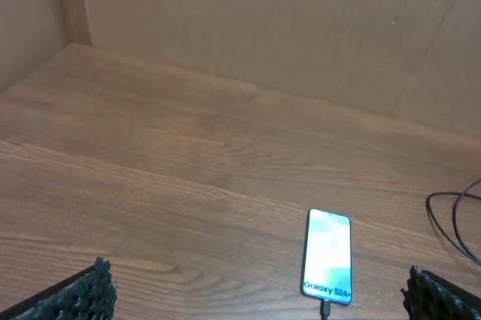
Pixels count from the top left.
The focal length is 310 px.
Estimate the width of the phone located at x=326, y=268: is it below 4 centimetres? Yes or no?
no
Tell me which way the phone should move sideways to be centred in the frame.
left
